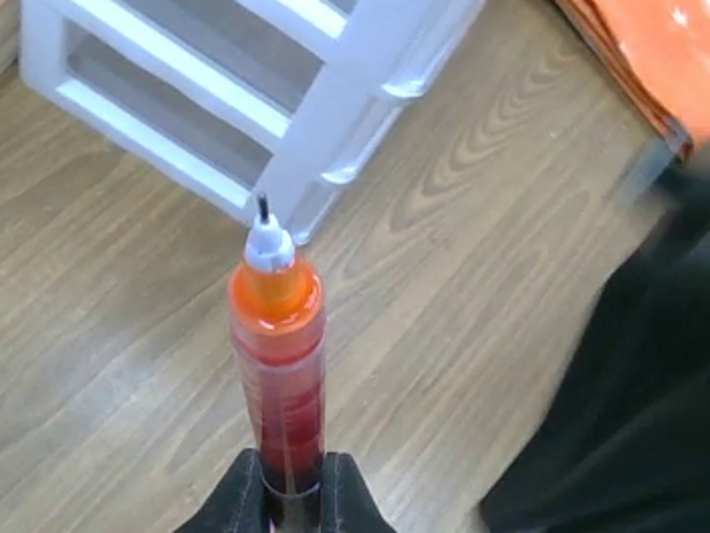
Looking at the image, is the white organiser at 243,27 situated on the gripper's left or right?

Confirmed: left.

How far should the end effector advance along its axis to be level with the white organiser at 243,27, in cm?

About 23.6 cm.

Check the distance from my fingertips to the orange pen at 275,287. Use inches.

Distance is 2.9 in.

